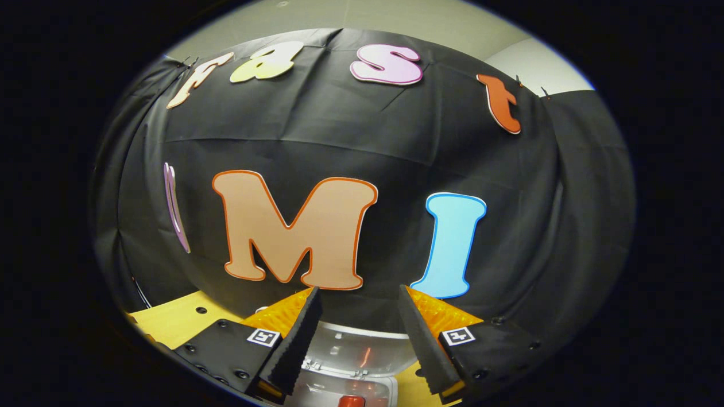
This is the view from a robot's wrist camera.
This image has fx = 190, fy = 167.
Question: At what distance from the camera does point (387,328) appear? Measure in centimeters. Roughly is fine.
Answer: 37cm

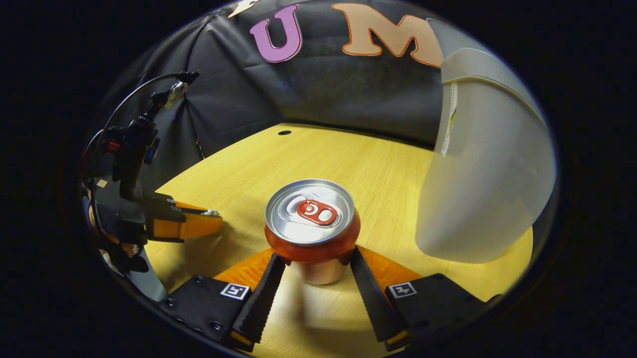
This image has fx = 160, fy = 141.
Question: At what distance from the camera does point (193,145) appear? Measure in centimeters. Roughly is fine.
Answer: 57cm

